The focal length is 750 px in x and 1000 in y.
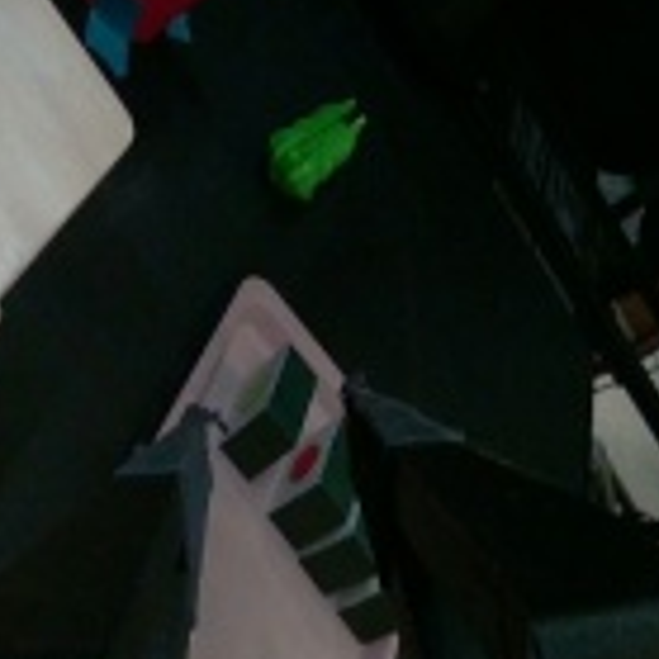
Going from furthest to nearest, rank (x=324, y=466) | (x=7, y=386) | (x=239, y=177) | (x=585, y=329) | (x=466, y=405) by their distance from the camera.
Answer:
1. (x=585, y=329)
2. (x=466, y=405)
3. (x=239, y=177)
4. (x=324, y=466)
5. (x=7, y=386)

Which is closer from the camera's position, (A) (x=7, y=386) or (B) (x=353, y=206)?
(A) (x=7, y=386)

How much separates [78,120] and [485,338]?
0.397 metres

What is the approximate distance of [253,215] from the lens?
0.400 meters

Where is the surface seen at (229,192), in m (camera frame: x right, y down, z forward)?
(-0.053, -0.055, 0.393)

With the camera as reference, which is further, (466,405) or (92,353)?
(466,405)

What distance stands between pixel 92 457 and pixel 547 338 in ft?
1.423

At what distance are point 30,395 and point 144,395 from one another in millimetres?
51

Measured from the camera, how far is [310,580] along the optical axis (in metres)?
0.339

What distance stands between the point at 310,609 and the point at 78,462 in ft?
0.386

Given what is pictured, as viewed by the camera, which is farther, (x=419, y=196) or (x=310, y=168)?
(x=419, y=196)

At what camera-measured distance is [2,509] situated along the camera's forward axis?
0.250m

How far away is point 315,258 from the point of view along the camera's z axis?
16.80 inches

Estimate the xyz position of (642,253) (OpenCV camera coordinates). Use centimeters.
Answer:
(34.4, -6.3, 84.8)

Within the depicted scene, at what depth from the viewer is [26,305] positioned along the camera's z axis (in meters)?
0.282

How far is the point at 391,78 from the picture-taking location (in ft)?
1.862

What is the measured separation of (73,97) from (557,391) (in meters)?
0.485

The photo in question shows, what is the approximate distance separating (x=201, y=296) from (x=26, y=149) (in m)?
0.179

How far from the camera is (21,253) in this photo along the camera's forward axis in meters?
0.165

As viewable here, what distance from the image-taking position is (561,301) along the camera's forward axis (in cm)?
66.5

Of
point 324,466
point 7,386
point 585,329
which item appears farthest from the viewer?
point 585,329

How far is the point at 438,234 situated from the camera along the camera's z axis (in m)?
0.543

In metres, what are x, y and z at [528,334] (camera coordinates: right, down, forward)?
(0.155, 0.003, 0.597)
